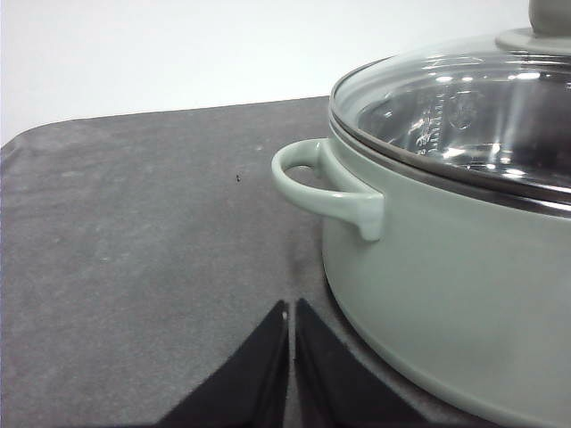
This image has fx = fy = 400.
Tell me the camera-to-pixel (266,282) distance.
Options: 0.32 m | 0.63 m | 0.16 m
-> 0.32 m
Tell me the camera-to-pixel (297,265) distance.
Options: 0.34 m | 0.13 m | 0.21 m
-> 0.34 m
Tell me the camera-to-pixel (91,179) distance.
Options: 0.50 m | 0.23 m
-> 0.50 m
